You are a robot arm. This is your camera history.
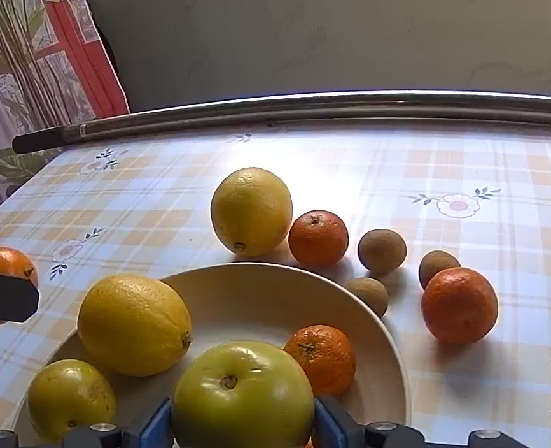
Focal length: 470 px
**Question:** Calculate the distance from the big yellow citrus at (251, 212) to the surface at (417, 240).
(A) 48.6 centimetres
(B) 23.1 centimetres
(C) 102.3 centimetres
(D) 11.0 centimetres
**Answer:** D

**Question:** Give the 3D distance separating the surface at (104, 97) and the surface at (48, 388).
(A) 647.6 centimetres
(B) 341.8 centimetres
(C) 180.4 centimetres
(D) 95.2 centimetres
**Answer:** D

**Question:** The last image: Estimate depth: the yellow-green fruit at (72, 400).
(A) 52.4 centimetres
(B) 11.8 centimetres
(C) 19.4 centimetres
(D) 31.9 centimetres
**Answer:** C

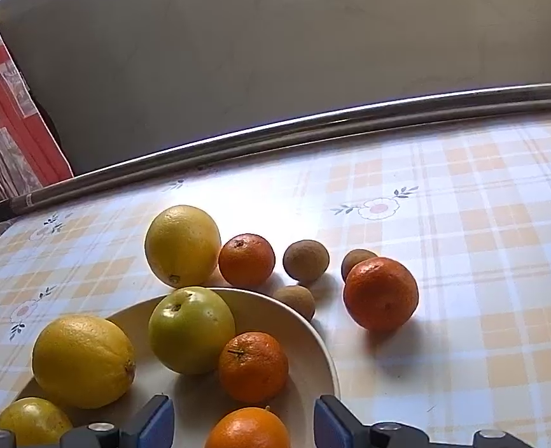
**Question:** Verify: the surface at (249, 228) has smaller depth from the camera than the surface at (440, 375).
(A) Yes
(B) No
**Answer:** B

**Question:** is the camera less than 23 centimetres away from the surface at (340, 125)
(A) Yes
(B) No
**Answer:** B

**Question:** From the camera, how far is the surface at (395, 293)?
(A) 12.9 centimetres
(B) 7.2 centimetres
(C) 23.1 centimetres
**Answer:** C

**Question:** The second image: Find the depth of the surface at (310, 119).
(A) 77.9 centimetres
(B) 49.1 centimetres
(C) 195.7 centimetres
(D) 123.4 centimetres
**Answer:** B

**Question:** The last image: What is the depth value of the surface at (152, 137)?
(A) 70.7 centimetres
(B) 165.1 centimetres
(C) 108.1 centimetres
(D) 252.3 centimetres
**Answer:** B

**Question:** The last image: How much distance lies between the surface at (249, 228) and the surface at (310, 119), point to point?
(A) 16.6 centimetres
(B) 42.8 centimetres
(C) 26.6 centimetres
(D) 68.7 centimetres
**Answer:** A

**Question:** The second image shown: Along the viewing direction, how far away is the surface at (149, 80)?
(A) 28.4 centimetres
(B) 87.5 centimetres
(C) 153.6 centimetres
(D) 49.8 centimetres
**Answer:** C

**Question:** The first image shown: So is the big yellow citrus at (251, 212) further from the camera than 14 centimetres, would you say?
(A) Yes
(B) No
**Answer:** A

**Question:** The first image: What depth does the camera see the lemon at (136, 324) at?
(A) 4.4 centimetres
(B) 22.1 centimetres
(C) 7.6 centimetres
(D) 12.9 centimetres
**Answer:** B

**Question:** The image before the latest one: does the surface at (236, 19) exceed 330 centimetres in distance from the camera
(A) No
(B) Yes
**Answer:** A

